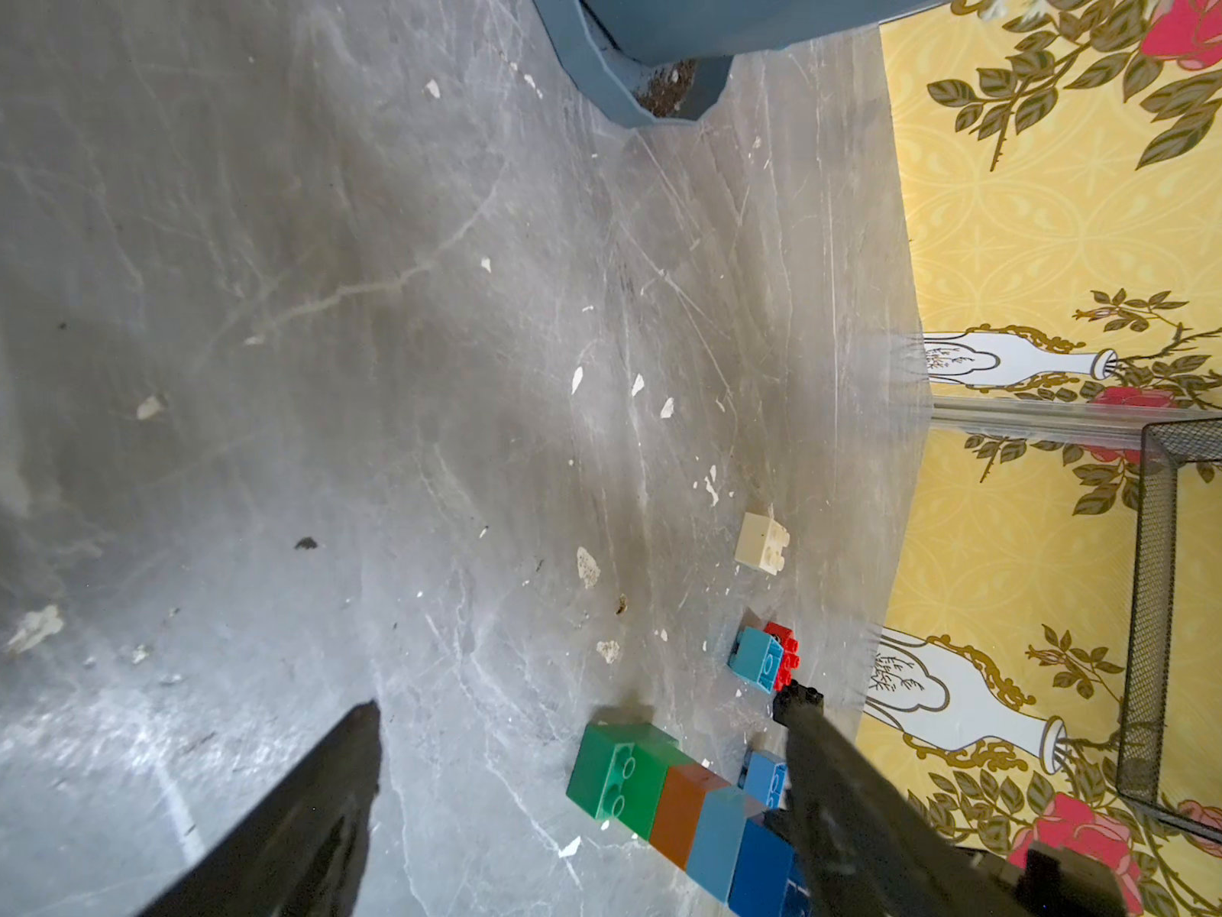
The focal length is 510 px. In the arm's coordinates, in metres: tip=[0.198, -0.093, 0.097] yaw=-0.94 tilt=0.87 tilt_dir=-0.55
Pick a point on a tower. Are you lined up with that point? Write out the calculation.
Tower: at (683, 803)
Going straight down, the gripper lands at: (355, 585)
Gap right in the picture ≈ 0.119 m
Gap up in the picture ≈ -0.123 m
Picture right, in the arm's axes = (cos(yaw), sin(yaw)) = (cos(-0.94), sin(-0.94)) = (0.590, -0.808)
Picture up, in the arm's axes = (-sin(yaw), cos(yaw)) = (0.808, 0.590)
Move = gap right × picture right + gap up × picture up = 0.119 × (0.590, -0.808) + (-0.123) × (0.808, 0.590) = (-0.029, -0.169) m
Goal = tip + move = (0.198, -0.093) + (-0.029, -0.169) = (0.169, -0.262) m
Distance to move = √((-0.029)² + (-0.169)²) = 0.171 m
Lined up (within 0.02 m)? 0.171 ≥ 0.02, so no
